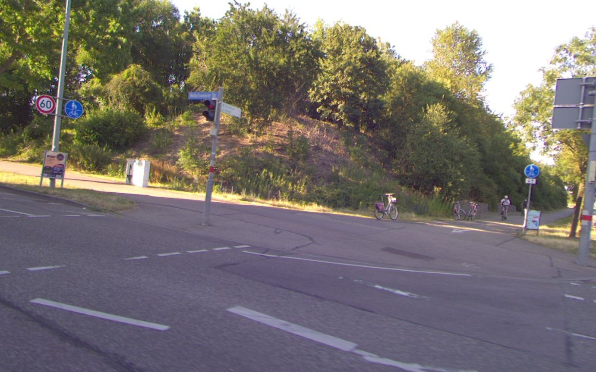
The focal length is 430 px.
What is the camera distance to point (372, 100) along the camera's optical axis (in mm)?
33707

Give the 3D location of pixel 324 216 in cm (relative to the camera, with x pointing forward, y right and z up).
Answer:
(1644, 102, -112)

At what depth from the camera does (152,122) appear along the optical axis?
28020 millimetres

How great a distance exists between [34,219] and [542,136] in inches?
907

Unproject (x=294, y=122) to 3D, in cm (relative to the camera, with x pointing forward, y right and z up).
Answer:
(2602, -23, 374)

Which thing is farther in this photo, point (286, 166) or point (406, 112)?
point (406, 112)

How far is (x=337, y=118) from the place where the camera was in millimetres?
36567

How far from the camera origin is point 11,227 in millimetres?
7646

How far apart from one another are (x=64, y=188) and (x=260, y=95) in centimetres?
1261

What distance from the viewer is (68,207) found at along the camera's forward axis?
1117cm

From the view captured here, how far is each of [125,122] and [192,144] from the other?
6.49 metres

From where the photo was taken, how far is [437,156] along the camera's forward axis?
1127 inches

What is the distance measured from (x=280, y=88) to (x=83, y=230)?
21192mm

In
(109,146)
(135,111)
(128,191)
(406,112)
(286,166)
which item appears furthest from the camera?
(406,112)

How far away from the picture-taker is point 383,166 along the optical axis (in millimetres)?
32953

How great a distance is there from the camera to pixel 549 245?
1735 centimetres

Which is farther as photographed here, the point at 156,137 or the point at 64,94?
the point at 64,94

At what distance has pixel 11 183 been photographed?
14170mm

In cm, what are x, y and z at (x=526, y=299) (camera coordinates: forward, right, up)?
(765, 404, -194)

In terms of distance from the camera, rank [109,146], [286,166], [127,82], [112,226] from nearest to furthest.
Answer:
[112,226], [286,166], [109,146], [127,82]

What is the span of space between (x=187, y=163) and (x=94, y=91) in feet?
39.1

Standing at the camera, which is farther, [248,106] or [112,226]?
[248,106]

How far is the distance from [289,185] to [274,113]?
8954 mm
